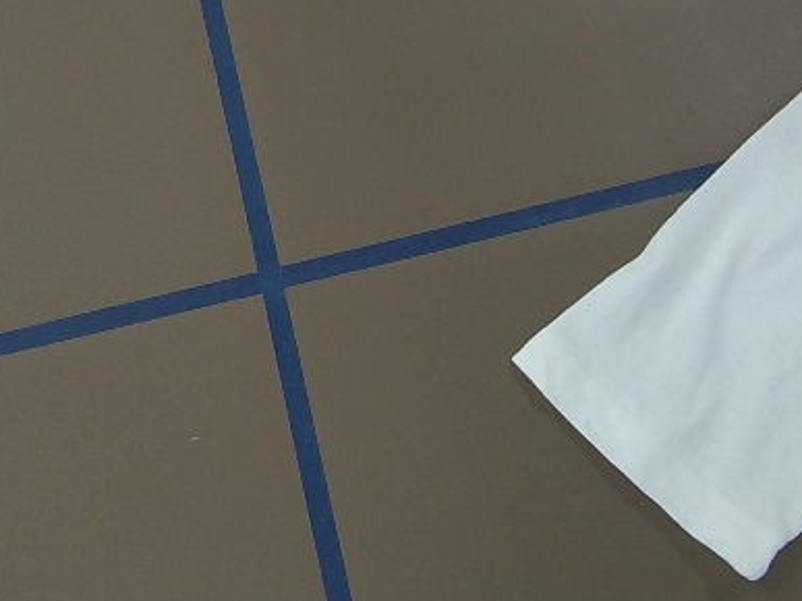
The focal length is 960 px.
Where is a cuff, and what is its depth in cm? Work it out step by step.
Location: (643, 450)
Edges: (530, 341), (768, 563)
Span in the image = √((768 − 530)² + (563 − 341)²) = 325 px
Real span ≈ 13.1 cm
Distance from the camera = focal length × real span / span in the image = 960 × 13.1 / 325 = 38.7 cm
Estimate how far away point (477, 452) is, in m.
0.407
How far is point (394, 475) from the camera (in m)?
0.405
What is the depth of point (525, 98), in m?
0.447
